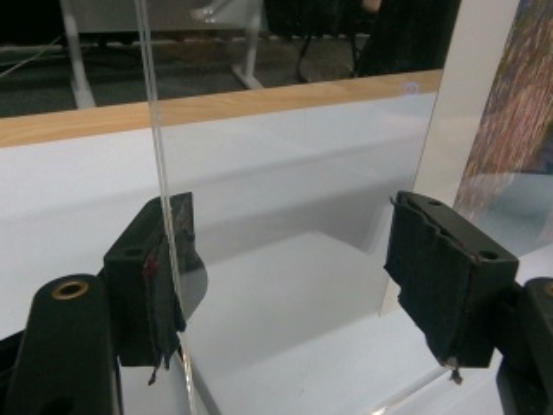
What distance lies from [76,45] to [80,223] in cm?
147.0

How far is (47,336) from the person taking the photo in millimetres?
55

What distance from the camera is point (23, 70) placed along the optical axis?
1575 millimetres

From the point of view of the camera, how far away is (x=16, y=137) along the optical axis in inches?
11.77

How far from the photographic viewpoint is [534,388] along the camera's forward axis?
0.064 m

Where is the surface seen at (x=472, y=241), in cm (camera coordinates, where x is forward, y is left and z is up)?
(7.9, -4.0, -0.7)

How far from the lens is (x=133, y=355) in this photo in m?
0.074

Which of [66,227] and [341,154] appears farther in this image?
[66,227]

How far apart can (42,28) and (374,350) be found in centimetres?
202.7

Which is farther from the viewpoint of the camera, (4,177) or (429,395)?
(4,177)

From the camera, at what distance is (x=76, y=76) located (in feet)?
4.782

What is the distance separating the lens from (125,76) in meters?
1.710

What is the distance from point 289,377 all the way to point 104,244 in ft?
0.424

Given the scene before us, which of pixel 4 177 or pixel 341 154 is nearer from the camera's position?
pixel 341 154

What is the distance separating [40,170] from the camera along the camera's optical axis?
0.252 meters

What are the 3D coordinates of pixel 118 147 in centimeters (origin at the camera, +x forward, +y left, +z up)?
(28.5, 12.3, 4.6)

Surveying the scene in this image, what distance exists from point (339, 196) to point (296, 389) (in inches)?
4.19
